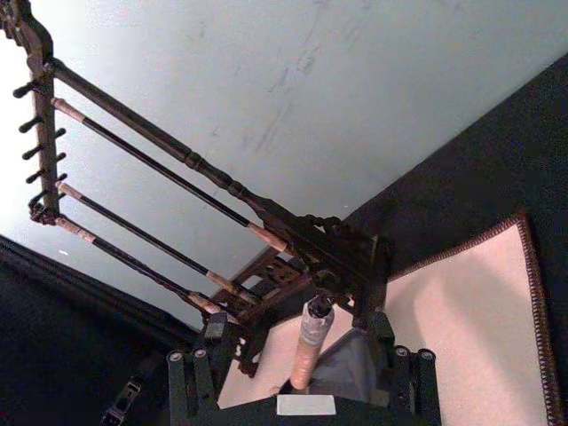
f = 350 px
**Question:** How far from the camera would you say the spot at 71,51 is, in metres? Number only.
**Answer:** 0.443

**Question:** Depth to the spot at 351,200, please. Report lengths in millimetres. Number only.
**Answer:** 485

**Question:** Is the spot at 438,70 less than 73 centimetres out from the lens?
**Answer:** Yes

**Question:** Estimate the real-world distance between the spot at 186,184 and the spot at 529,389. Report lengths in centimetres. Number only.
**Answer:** 25.6

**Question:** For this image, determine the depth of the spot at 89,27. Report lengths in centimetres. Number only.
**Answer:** 40.8

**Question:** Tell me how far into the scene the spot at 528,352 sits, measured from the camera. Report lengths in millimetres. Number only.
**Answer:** 175

